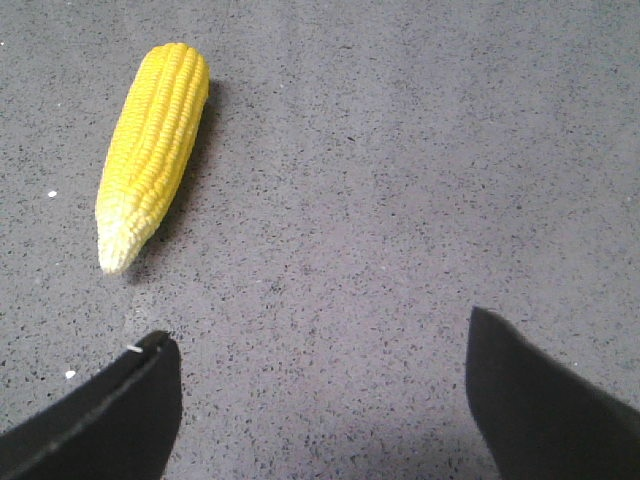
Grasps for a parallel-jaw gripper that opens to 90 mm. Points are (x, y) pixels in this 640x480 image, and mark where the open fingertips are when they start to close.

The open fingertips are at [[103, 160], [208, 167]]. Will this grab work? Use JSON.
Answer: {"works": true}

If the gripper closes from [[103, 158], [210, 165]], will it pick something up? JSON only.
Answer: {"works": true}

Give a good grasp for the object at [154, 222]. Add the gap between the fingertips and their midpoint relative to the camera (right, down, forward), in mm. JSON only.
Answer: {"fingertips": [[102, 148], [218, 160]], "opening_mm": 81, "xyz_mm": [-107, -51, 337]}

